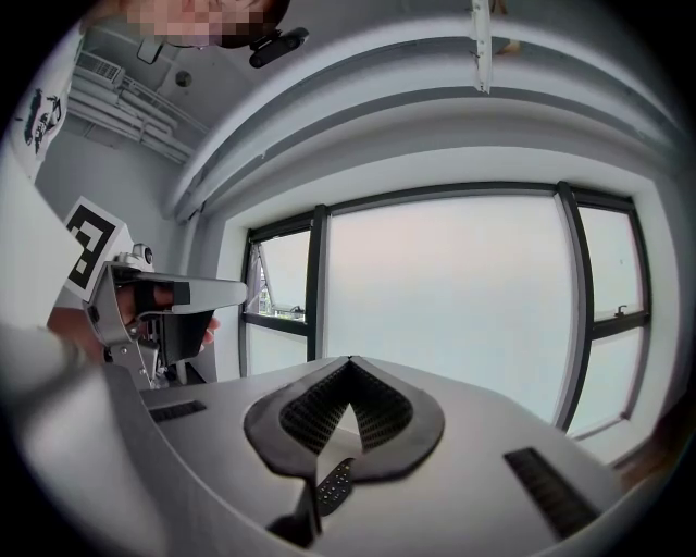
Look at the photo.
1. i need the depth for the spot at pixel (331, 200)
Answer in millimeters. Roughly is fine.
It's about 1078 mm away.
2. Need depth of the spot at pixel (244, 215) from the camera. Answer in millimeters. Roughly is fine.
1228 mm from the camera.
3. Camera-to-spot at pixel (438, 265) range in millimeters? Roughly is fine.
Roughly 840 mm from the viewpoint.
